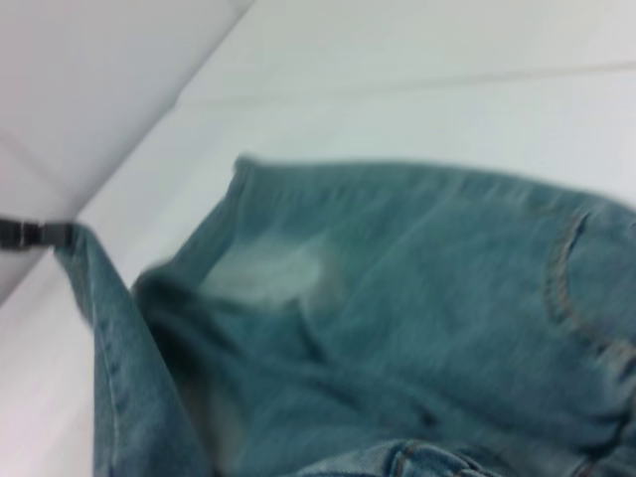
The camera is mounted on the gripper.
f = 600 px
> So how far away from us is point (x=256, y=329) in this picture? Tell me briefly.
Estimated at 43.6 cm.
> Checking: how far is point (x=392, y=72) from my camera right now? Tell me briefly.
Close to 58.6 cm.
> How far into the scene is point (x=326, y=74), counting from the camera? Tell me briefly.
About 67.4 cm.
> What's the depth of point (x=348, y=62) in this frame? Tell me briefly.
Looks like 65.9 cm.
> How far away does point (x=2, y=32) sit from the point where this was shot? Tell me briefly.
About 79.0 cm.
